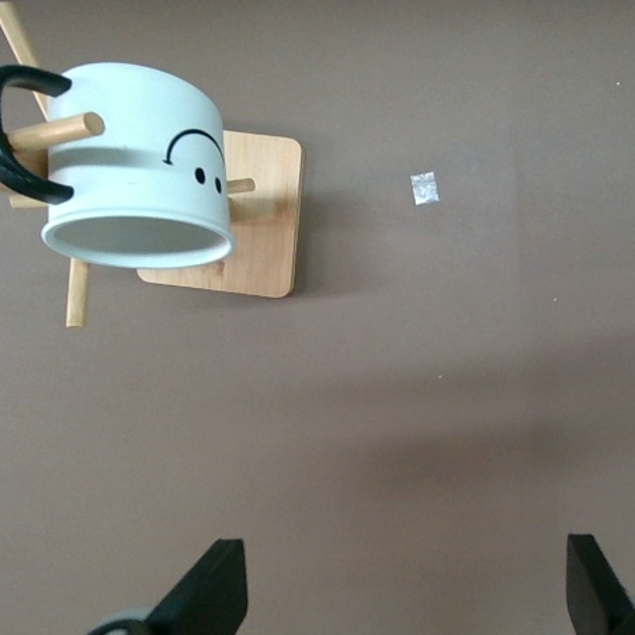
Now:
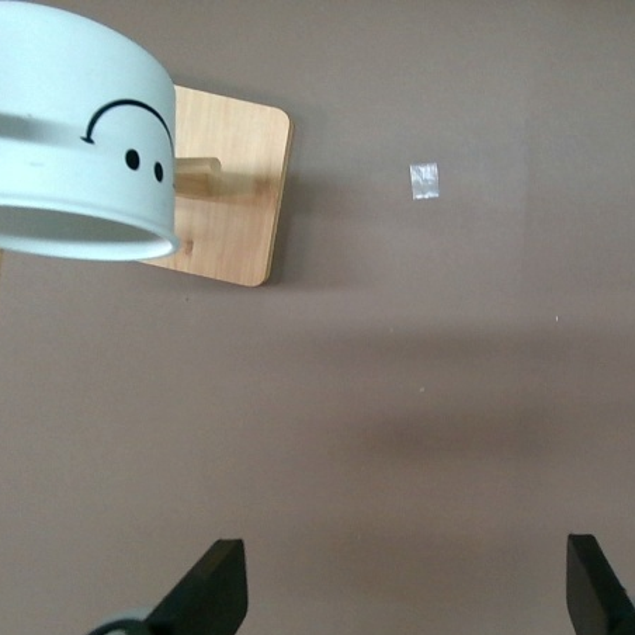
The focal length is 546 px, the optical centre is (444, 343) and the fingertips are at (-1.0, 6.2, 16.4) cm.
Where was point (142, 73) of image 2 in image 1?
[202, 109]
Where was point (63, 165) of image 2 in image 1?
[152, 182]
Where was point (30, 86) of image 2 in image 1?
[123, 125]
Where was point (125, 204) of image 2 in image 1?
[198, 210]
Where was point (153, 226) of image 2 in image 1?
[218, 228]
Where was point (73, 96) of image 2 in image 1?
[154, 129]
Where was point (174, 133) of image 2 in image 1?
[225, 156]
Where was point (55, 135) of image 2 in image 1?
[144, 160]
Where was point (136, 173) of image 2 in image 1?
[203, 186]
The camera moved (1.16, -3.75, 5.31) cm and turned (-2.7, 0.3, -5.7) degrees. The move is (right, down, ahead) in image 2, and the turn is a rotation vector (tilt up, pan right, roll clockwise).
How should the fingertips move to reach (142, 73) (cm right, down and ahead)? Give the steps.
Match in image 1: (202, 109)
Lens distortion: small
Without the rotation = (202, 109) rotated by (2.7, -0.3, 5.7) degrees = (219, 54)
Parallax in x = 219 - 142 = 77 px
Pixels from centre = 219 - 444 = -225 px
Depth = (focal length · move right - pixels from centre · move ahead) / parallax = (546 · 1.16 - (-225) · 5.31) / 77 = (633.36 - (-1194.75)) / 77 = 1828.11 / 77 = 23.7 cm
Right of the camera ≈ -13.3 cm
Down from the camera ≈ -11.8 cm
Offset = (right, down, depth) - fingertips = (-13.3, -11.8, 23.7) - (-1.0, 6.2, 16.4) = (-12.3, -18.0, 7.3) cm
Between the fingers? no
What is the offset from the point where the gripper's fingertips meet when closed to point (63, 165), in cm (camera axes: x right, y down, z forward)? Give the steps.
Match in image 1: (152, 182)
Lens distortion: small
Without the rotation = (152, 182) rotated by (2.7, -0.3, 5.7) degrees = (163, 124)
Parallax in x = 163 - 63 = 100 px
Pixels from centre = 163 - 444 = -281 px
Depth = (focal length · move right - pixels from centre · move ahead) / parallax = (546 · 1.16 - (-281) · 5.31) / 100 = (633.36 - (-1492.11)) / 100 = 2125.47 / 100 = 21.3 cm
Right of the camera ≈ -15.1 cm
Down from the camera ≈ -7.0 cm
Offset = (right, down, depth) - fingertips = (-15.1, -7.0, 21.3) - (-1.0, 6.2, 16.4) = (-14.1, -13.2, 4.9) cm
Between the fingers? no
